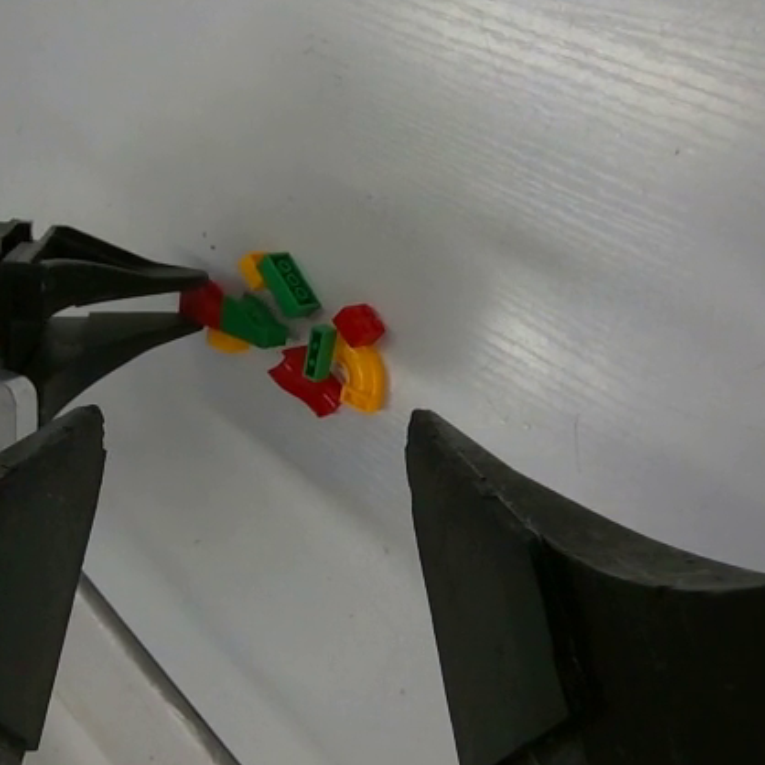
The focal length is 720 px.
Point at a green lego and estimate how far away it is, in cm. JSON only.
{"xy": [293, 293], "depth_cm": 33.3}
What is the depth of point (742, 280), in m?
0.220
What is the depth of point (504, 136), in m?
0.267
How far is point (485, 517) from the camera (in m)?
0.093
